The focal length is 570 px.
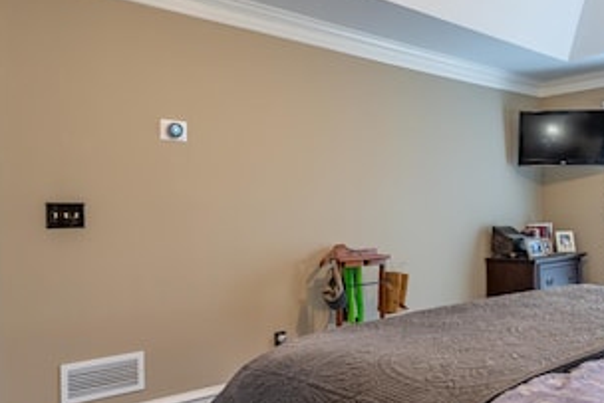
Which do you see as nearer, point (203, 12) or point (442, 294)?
point (203, 12)

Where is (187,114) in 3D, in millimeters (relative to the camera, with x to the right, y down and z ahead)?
(-599, -472, 3225)

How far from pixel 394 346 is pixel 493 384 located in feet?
1.22

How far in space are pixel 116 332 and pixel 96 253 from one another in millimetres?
416

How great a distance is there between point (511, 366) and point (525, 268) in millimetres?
3366

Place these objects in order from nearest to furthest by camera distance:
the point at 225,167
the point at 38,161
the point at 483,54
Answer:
the point at 38,161 → the point at 225,167 → the point at 483,54

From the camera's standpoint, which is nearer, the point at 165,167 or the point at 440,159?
the point at 165,167

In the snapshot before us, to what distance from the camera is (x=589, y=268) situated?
469cm

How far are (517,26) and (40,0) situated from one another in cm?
283

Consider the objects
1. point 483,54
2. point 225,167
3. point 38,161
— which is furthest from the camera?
point 483,54

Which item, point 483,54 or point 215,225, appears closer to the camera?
point 215,225

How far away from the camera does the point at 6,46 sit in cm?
277

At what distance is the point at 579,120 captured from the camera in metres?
4.54

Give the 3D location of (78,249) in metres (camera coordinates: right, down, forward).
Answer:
(-1.06, 0.24, 2.91)

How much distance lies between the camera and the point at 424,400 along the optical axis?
1037mm

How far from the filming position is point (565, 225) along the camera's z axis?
16.0 ft

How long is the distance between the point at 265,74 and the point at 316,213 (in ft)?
3.00

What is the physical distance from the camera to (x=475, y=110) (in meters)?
4.58

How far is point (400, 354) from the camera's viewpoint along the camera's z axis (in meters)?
1.32

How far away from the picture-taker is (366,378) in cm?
118

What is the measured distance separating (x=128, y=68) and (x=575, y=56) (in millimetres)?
3231

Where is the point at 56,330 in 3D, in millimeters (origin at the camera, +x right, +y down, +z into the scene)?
(-1134, 616, 2835)

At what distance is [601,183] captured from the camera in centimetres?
462
